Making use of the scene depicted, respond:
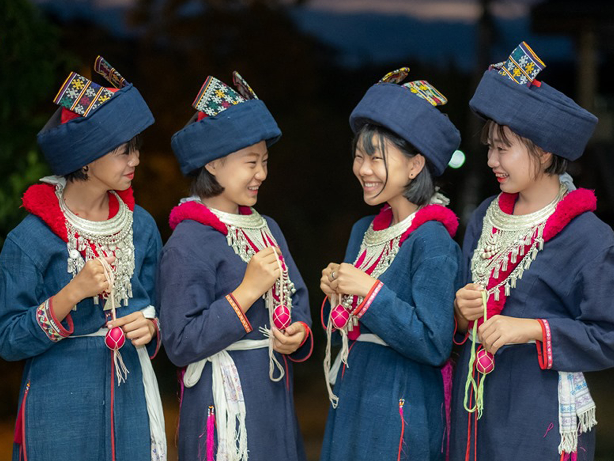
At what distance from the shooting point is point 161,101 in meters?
15.6

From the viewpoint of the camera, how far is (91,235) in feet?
17.2

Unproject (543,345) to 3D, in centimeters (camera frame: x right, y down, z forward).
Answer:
(68, 33, 480)

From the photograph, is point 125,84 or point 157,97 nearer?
point 125,84

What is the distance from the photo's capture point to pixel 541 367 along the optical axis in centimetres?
483

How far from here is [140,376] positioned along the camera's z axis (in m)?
5.37

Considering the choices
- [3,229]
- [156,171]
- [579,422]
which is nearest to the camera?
[579,422]

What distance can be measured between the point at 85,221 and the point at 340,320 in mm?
869

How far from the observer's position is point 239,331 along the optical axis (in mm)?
5085

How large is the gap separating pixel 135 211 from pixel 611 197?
10415mm

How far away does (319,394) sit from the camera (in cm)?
1591

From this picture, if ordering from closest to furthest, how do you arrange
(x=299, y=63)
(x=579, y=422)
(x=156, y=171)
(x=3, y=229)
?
(x=579, y=422), (x=3, y=229), (x=156, y=171), (x=299, y=63)

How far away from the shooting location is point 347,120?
58.3ft

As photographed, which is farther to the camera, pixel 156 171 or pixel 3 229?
pixel 156 171

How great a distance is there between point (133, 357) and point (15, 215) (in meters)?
2.66

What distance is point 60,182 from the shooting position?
5.38m

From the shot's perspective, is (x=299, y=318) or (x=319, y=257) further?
(x=319, y=257)

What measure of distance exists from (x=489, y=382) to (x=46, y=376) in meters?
1.36

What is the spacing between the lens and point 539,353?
484cm

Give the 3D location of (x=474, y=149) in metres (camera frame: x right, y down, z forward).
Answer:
(1.77, -0.85, 17.50)

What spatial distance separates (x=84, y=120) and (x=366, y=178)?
0.93 metres

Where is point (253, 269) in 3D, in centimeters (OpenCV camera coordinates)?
(-16, 12, 511)

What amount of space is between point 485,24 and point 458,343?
1234 cm
